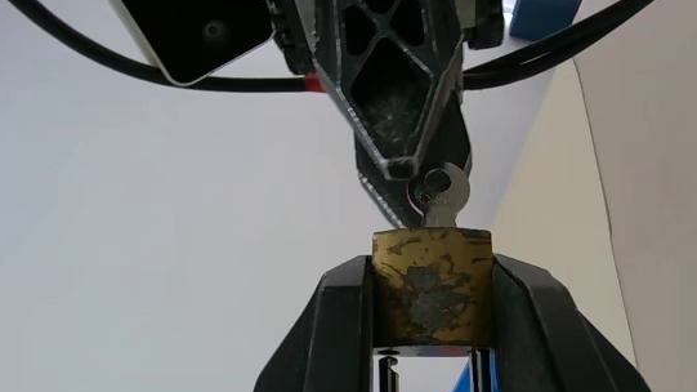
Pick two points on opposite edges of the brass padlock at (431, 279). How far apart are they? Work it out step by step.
Physical size ~ 2.1 cm
Edges: (431, 227), (433, 346)
Size in pixels = sqrt((433 - 431)**2 + (346 - 227)**2) = 119 px
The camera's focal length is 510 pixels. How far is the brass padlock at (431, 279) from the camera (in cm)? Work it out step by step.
Distance = focal length * physical size / size in pixels = 510 * 2.1 / 119 = 9.0 cm
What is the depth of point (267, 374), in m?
0.067
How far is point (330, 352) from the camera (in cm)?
6.7
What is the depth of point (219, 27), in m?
0.158
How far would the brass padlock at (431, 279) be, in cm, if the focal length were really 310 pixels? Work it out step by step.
Distance = focal length * physical size / size in pixels = 310 * 2.1 / 119 = 5.5 cm
